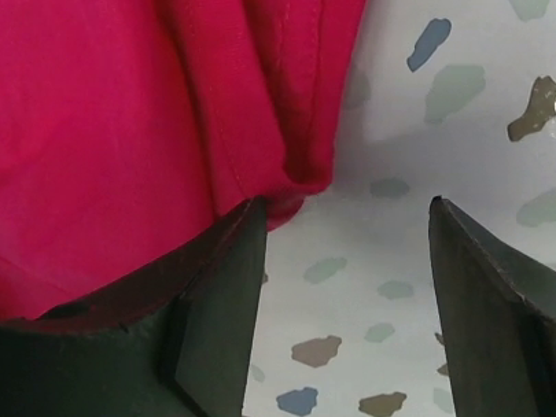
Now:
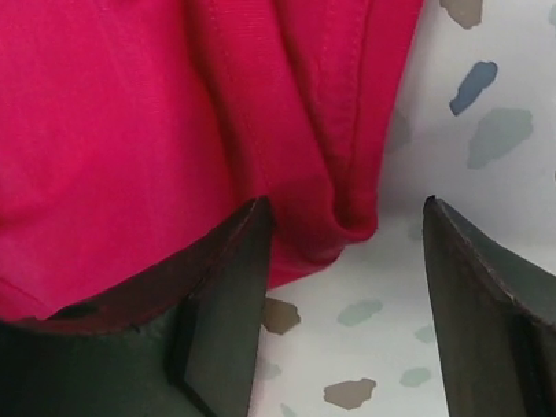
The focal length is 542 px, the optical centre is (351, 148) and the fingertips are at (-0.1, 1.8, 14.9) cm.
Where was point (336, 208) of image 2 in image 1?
[299, 161]
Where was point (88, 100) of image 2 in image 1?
[59, 62]
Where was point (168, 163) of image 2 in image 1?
[137, 124]
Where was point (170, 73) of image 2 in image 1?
[139, 29]
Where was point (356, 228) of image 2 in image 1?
[314, 181]
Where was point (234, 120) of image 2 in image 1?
[199, 79]
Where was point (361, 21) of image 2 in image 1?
out of view
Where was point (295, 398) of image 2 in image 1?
[264, 358]
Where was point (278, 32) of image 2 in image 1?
out of view
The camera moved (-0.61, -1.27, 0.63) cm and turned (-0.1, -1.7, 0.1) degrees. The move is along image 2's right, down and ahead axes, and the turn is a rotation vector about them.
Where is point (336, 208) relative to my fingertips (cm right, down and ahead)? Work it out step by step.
Match in image 1: (299, 161)
Lens distortion: small
Without the rotation = (299, 161) rotated by (0.1, 1.7, -0.1) degrees = (315, 160)
Parallax in y = 160 - 208 = -48 px
Pixels from centre = 160 - 148 = 12 px
Depth = (focal length × move down - pixels from centre × move ahead) / parallax = (542 × (-1.27) - 12 × 0.63) / (-48) = (-688.34 - 7.56) / (-48) = -695.9 / (-48) = 14.5 cm
Right of the camera = (x - centre x) × depth / focal length = (336 - 351) × 14.5 / 542 = -0.4 cm
Down from the camera = (y - centre y) × depth / focal length = (208 - 148) × 14.5 / 542 = 1.6 cm
From the fingertips = (right, down, depth) - fingertips = (-0.4, 1.6, 14.5) - (-0.1, 1.8, 14.9) = (-0.3, -0.2, -0.4) cm
Between the fingers? yes
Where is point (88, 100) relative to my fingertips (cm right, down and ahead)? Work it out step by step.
Match in image 1: (59, 62)
Lens distortion: small
Without the rotation = (59, 62) rotated by (0.1, 1.7, -0.1) degrees = (79, 63)
Parallax in y = 63 - 100 = -37 px
Pixels from centre = 63 - 148 = -85 px
Depth = (focal length × move down - pixels from centre × move ahead) / parallax = (542 × (-1.27) - (-85) × 0.63) / (-37) = (-688.34 - (-53.55)) / (-37) = -634.79 / (-37) = 17.2 cm
Right of the camera = (x - centre x) × depth / focal length = (88 - 351) × 17.2 / 542 = -8.3 cm
Down from the camera = (y - centre y) × depth / focal length = (100 - 148) × 17.2 / 542 = -1.5 cm
From the fingertips = (right, down, depth) - fingertips = (-8.3, -1.5, 17.2) - (-0.1, 1.8, 14.9) = (-8.2, -3.3, 2.3) cm
Between the fingers? no
